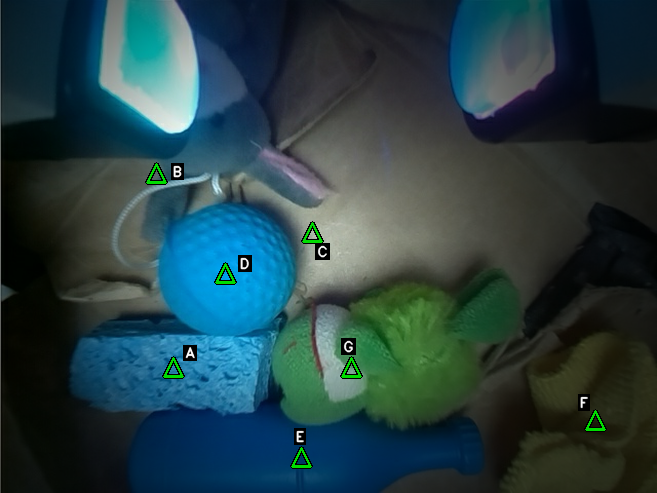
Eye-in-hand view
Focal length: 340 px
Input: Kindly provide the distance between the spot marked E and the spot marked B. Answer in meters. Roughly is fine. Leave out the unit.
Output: 0.11
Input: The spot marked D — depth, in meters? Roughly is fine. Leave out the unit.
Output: 0.09
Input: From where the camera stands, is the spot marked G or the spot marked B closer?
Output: spot marked G
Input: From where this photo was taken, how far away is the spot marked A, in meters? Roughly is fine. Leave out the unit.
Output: 0.10
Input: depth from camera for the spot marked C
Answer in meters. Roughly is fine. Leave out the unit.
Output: 0.12
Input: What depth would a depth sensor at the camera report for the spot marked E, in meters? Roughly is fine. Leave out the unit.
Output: 0.10
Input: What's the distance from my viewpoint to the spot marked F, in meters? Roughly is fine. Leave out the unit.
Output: 0.10
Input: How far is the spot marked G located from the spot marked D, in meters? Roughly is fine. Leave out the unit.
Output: 0.04
